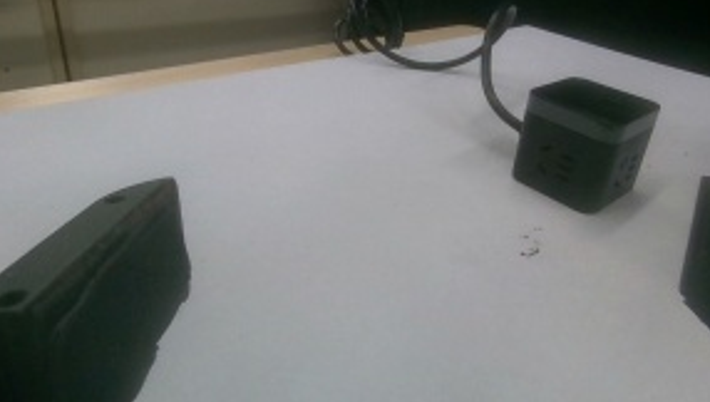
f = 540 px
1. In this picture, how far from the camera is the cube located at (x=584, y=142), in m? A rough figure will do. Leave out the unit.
0.29
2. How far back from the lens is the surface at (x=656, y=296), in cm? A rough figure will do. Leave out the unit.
24
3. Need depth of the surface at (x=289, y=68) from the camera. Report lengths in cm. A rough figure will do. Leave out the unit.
49
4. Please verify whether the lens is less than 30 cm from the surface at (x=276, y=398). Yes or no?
yes
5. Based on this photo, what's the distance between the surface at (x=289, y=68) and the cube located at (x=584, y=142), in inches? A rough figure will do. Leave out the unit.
11
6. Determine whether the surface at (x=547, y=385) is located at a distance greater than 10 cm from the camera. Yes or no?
yes
